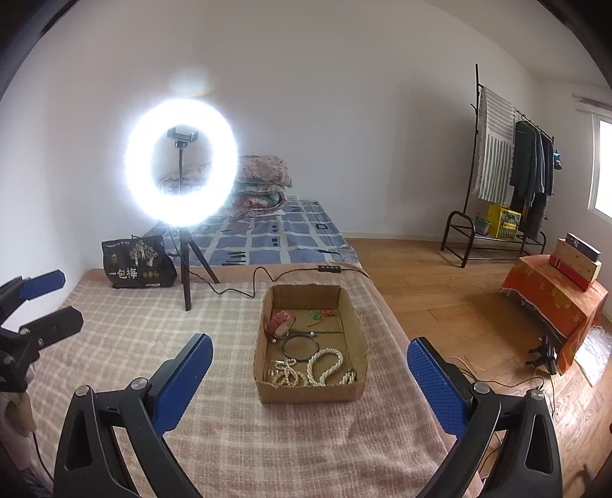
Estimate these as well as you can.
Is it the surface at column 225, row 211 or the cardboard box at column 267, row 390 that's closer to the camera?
The cardboard box at column 267, row 390 sits closer.
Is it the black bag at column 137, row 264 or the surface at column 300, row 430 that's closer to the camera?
The surface at column 300, row 430 sits closer.
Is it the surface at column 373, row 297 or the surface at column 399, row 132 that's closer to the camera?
The surface at column 373, row 297 sits closer.
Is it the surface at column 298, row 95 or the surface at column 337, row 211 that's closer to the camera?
The surface at column 298, row 95 sits closer.
